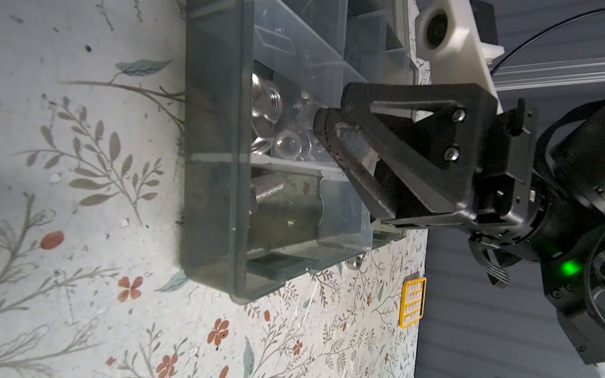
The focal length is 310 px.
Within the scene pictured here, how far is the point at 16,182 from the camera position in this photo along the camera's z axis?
0.402 ft

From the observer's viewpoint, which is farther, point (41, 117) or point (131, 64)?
point (131, 64)

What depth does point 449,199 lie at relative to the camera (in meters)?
0.155

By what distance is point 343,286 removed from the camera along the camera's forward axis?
0.356m

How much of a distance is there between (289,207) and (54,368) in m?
0.166

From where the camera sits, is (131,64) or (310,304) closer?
(131,64)

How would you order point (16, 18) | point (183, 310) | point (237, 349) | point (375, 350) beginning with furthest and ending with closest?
point (375, 350), point (237, 349), point (183, 310), point (16, 18)

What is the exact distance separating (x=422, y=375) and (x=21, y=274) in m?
0.851

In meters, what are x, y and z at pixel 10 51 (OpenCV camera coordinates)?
(-0.100, -0.043, 0.122)

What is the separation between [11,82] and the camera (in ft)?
0.401

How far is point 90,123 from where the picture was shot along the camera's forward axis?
0.142m

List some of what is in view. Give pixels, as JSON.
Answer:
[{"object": "nuts", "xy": [266, 101]}]

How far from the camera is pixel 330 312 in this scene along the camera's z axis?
331 millimetres

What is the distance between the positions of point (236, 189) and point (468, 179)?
120 mm

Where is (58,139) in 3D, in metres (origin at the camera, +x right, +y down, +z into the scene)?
(-0.094, -0.017, 0.133)

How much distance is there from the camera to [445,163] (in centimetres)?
16.8

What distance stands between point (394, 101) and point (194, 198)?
0.113m

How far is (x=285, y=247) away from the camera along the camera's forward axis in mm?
256
